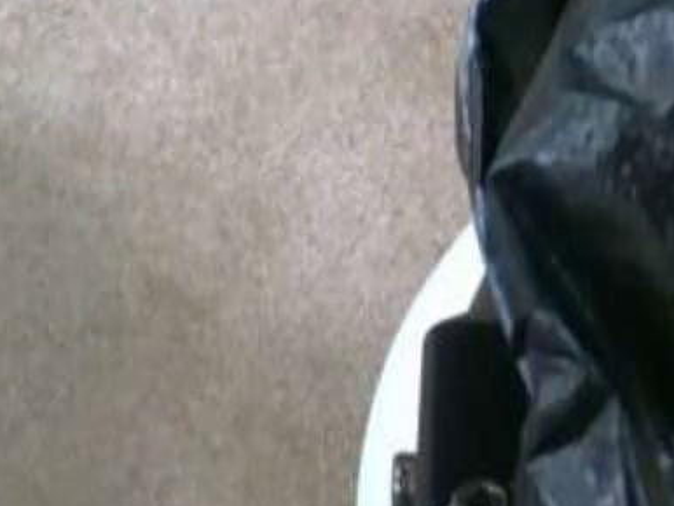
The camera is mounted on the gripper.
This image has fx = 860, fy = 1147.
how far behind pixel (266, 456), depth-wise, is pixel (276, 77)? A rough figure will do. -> 6 inches
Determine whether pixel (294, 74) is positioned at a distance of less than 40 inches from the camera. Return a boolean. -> True
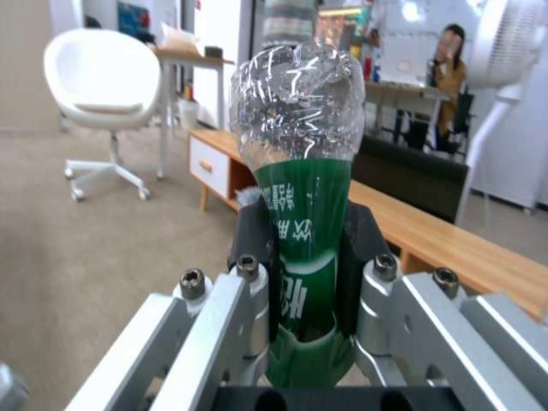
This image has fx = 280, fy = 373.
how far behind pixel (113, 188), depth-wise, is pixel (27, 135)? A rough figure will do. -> 27 inches
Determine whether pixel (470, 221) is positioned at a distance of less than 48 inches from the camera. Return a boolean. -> False
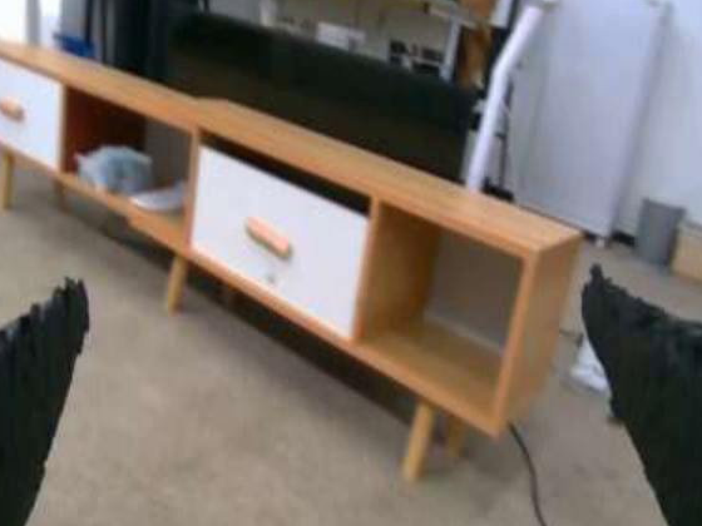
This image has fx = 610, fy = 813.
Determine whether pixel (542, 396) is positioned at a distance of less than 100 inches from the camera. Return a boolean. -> True
